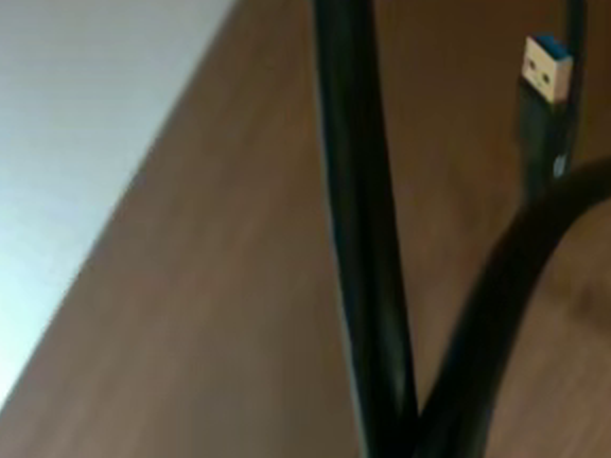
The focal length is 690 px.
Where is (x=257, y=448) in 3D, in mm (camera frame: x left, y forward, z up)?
(20, 318, -100)

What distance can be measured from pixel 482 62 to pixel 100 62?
0.821ft

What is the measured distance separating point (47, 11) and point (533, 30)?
0.922 ft

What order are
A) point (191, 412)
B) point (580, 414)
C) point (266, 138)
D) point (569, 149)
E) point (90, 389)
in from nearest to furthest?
1. point (580, 414)
2. point (569, 149)
3. point (191, 412)
4. point (266, 138)
5. point (90, 389)

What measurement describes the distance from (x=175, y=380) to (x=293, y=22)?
221mm

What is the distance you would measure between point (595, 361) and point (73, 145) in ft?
1.157

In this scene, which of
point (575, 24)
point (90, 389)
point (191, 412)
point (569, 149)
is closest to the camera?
point (569, 149)

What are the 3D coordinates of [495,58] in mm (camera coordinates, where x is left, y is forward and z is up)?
(-87, 307, 78)

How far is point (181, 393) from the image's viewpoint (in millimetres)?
369

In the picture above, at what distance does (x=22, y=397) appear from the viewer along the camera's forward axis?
0.480 meters

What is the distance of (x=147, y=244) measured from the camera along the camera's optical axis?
0.445m

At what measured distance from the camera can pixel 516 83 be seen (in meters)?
0.293

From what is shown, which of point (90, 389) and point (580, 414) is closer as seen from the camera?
point (580, 414)

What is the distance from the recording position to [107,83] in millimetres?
457

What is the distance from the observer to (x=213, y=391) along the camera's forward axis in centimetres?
35.3

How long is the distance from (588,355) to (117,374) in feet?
0.918

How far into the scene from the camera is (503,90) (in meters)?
0.297

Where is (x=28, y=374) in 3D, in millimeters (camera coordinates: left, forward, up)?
(180, 485, -97)

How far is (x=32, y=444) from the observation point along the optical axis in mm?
447

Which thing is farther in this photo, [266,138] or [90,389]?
[90,389]

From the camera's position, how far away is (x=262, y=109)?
16.36 inches

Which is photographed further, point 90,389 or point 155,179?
point 155,179

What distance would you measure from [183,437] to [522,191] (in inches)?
8.21
